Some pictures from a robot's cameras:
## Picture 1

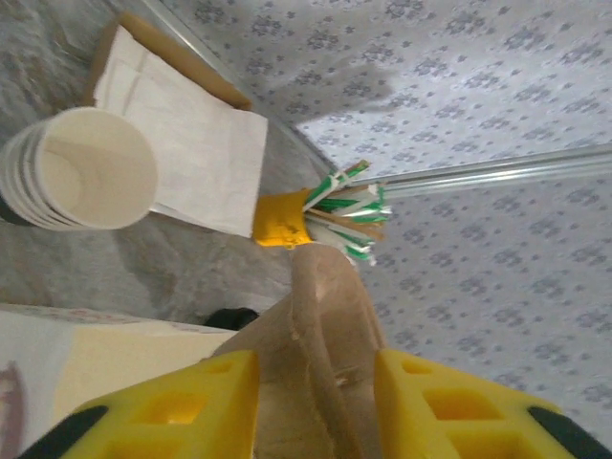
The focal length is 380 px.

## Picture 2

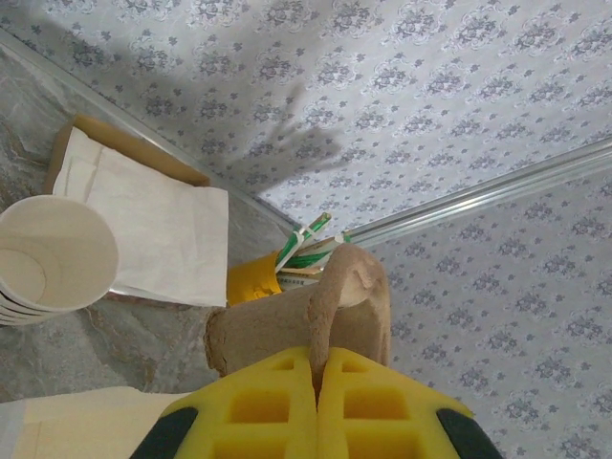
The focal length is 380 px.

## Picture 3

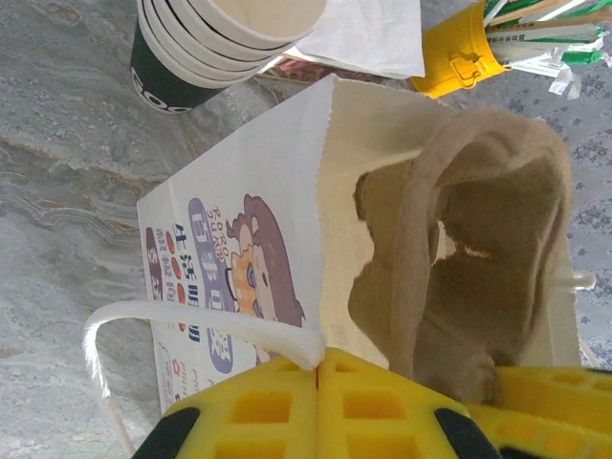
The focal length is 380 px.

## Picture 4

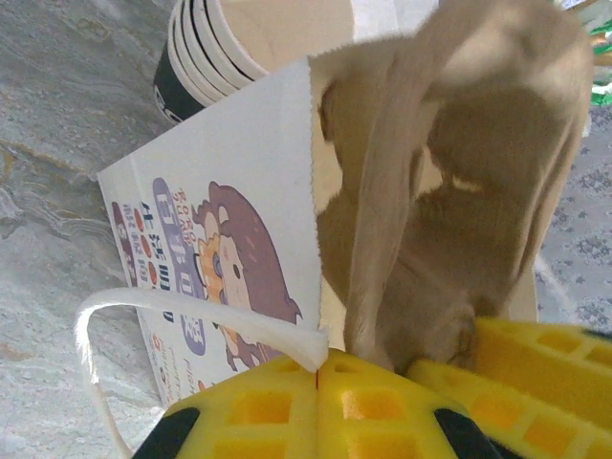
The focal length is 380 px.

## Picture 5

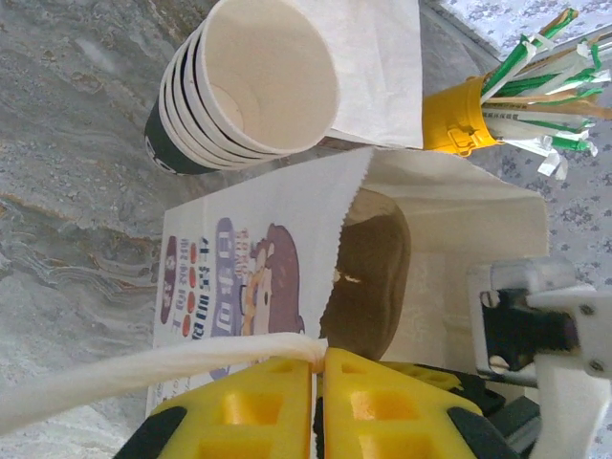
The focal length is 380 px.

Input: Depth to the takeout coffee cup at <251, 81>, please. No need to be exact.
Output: 0.28 m
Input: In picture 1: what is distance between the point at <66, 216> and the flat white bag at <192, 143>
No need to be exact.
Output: 0.28 m
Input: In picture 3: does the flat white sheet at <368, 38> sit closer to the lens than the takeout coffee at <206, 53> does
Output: No
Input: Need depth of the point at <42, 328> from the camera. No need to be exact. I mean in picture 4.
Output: 0.28 m
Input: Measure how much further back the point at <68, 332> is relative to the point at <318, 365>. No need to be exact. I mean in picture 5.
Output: 0.21 m
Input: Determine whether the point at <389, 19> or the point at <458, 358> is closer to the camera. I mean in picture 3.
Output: The point at <458, 358>
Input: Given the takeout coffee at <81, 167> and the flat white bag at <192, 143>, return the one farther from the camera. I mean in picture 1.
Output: The flat white bag
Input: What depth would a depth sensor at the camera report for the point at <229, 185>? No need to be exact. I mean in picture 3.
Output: 0.13 m
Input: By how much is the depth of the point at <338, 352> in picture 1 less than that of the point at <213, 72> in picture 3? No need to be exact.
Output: 0.11 m
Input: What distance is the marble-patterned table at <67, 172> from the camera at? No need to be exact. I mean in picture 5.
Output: 0.30 m
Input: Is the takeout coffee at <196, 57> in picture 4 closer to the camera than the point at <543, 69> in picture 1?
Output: Yes
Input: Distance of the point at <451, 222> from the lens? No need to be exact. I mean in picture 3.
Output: 0.18 m
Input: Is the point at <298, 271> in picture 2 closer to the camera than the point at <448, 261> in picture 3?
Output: No
